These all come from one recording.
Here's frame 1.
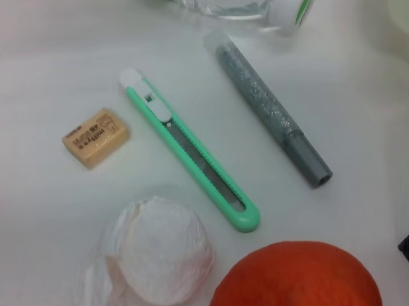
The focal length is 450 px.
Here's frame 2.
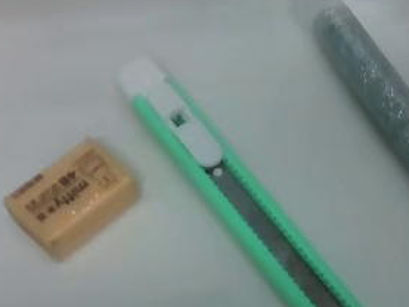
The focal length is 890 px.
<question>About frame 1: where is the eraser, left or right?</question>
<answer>Left.</answer>
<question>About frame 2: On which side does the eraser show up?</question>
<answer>Left.</answer>
